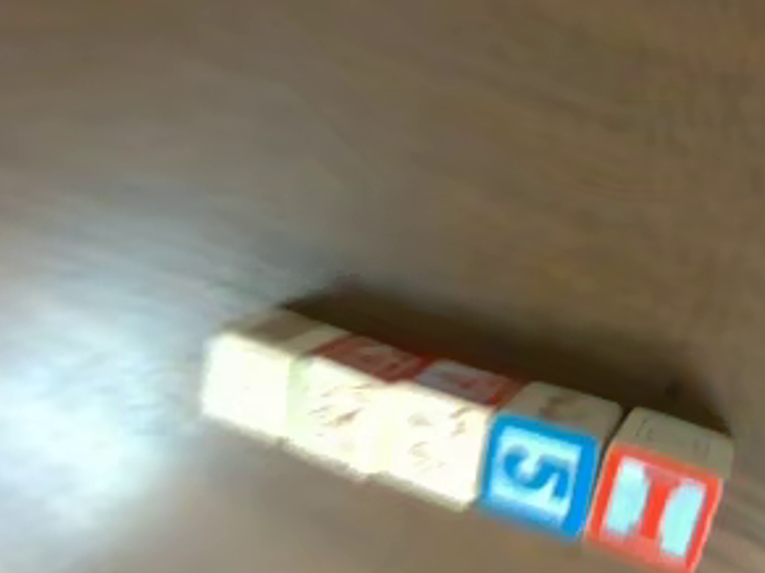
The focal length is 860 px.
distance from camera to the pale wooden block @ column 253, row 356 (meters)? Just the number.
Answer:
0.263
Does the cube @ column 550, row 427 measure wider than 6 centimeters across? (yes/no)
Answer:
No
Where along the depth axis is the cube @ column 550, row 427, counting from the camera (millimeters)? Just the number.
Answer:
230
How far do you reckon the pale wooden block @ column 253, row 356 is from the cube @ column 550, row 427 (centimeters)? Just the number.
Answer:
9.5
